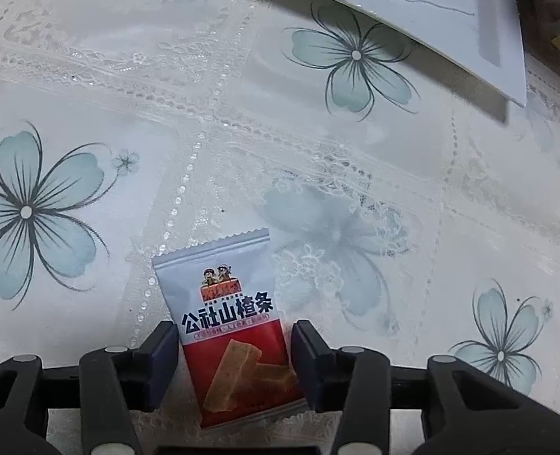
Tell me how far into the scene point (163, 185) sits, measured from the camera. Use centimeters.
Approximately 17.3 centimeters.
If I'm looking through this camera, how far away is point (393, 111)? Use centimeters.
Point (393, 111) sits about 21.0 centimeters away.
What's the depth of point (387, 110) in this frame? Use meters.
Somewhere near 0.209 meters.
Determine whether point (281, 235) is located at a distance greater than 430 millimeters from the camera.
No
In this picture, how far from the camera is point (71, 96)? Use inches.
Depth: 6.7 inches.
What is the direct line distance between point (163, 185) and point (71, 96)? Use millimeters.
The distance is about 63 millimeters.
